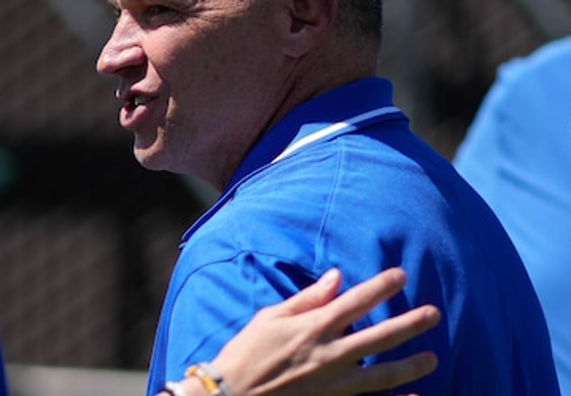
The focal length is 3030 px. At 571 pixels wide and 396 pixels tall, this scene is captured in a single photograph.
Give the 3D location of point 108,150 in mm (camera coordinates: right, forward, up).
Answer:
(-809, 13858, 218)

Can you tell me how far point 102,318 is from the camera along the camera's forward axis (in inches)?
552

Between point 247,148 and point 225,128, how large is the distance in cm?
5

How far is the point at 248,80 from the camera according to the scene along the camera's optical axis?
4213mm

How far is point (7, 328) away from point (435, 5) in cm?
277

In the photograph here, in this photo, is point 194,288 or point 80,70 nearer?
point 194,288

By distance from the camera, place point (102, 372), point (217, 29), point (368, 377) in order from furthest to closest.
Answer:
point (102, 372) > point (217, 29) > point (368, 377)

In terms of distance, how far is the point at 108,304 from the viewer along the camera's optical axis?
14.0m

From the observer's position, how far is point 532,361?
421 cm

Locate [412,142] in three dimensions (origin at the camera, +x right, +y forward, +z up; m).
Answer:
(0.18, 4.29, 0.08)

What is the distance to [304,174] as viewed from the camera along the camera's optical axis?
3969mm

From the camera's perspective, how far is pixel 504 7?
42.2 feet

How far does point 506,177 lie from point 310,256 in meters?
3.75

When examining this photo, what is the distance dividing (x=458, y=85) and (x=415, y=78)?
70 cm

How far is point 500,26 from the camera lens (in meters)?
12.9

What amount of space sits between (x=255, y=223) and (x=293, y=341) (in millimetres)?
393

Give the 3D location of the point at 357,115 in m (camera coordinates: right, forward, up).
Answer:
(0.10, 4.18, 0.11)

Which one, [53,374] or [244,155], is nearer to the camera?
[244,155]

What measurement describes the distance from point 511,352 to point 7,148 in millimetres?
10377

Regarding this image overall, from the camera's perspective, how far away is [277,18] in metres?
4.17

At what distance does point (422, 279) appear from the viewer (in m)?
3.86

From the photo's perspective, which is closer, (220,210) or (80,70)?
(220,210)

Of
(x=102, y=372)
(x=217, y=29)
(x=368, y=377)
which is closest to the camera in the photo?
(x=368, y=377)
